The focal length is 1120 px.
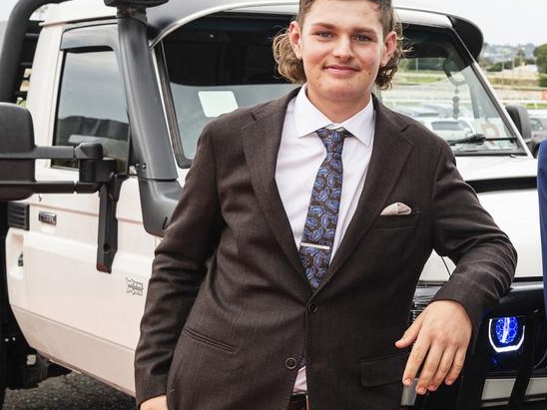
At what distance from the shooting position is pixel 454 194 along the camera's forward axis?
8.96ft

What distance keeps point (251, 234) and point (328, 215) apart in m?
0.19

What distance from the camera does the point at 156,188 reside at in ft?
12.5

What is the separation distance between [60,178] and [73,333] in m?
0.68

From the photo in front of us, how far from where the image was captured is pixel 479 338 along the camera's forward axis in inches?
108

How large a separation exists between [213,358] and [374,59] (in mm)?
795

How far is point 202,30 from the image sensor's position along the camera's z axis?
422 cm

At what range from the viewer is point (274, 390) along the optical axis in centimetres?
257

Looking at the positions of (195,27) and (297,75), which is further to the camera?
(195,27)

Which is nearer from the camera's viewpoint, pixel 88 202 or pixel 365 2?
pixel 365 2

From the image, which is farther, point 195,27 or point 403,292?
point 195,27

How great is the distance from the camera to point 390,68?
2.90 meters

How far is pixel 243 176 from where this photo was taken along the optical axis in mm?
2622

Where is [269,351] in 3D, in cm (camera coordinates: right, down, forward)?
(-1, 34, 256)

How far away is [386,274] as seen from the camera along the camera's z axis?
8.57 feet

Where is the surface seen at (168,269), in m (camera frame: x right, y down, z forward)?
(-0.26, 0.16, 2.74)

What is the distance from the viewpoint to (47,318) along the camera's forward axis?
4806 millimetres

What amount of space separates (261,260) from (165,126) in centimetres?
154

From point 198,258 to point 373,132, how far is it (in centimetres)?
53

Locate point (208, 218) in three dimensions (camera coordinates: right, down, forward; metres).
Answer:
(-0.16, 0.03, 2.70)

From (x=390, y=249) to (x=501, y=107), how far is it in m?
2.36
